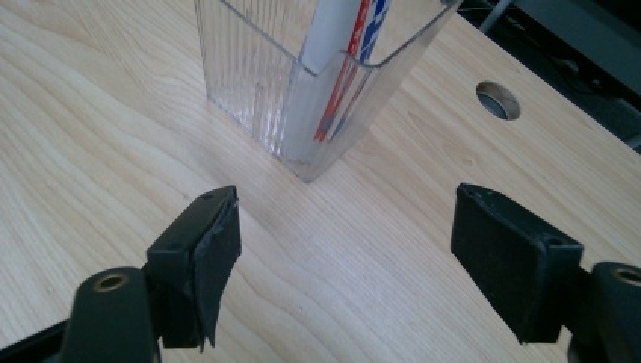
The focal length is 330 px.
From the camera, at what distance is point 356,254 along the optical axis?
0.20 meters

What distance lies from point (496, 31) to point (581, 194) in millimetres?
1698

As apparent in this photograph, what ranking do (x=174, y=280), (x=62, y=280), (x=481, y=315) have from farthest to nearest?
(x=481, y=315) > (x=62, y=280) > (x=174, y=280)

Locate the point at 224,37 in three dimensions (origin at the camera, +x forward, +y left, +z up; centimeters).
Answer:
(17.1, 5.0, 7.6)

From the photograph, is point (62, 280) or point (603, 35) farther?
point (603, 35)

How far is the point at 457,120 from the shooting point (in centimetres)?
28.9

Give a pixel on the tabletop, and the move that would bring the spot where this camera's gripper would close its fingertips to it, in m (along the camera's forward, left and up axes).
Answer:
(498, 99), offset (0.223, -0.174, 0.091)

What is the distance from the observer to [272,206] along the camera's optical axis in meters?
0.20

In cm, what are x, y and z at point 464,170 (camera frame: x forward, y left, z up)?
(26.2, -11.6, 0.9)

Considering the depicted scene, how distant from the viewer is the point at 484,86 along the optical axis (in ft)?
1.09

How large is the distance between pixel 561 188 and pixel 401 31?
202mm

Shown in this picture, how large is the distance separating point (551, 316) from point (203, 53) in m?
0.20

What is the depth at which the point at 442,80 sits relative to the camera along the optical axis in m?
0.31

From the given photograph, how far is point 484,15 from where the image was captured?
1.64 meters

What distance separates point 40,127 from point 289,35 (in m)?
0.17

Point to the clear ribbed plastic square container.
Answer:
(303, 83)

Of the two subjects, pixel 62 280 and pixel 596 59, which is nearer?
pixel 62 280

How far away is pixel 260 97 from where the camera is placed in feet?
0.61

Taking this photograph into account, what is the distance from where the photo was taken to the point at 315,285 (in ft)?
0.61
